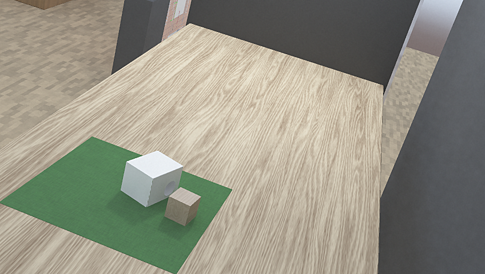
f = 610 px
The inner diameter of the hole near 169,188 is 2.7 centimetres.
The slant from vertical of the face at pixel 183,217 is 0 degrees.
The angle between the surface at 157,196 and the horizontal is 90 degrees.
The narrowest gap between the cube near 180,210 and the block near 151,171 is 2.4 centimetres.
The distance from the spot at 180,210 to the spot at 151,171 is 7.7 centimetres.
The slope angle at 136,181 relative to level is 90 degrees.
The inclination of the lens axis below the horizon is 25 degrees.
